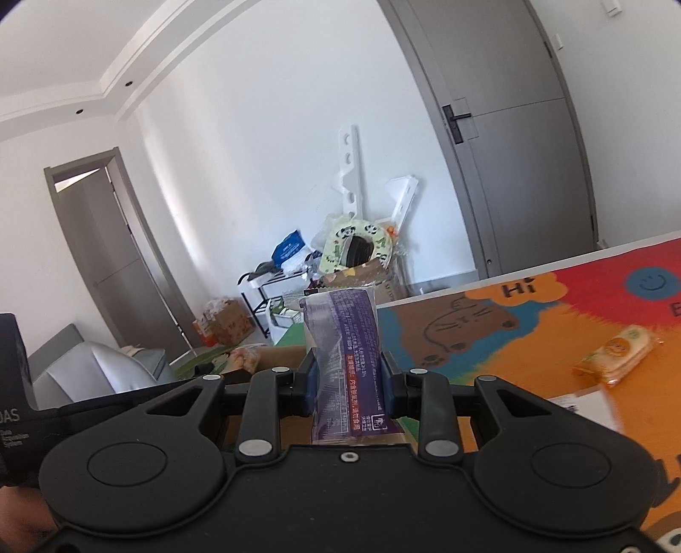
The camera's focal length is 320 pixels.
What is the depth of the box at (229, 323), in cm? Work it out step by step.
Physical size ≈ 31.2 cm
Edges: (219, 309), (242, 340)
Size in the image = √((242 − 219)² + (340 − 309)²) = 39 px
Distance = focal length × physical size / size in the image = 320 × 31.2 / 39 = 256.0 cm
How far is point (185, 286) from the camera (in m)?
2.581
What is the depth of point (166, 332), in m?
2.522
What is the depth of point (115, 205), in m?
2.181
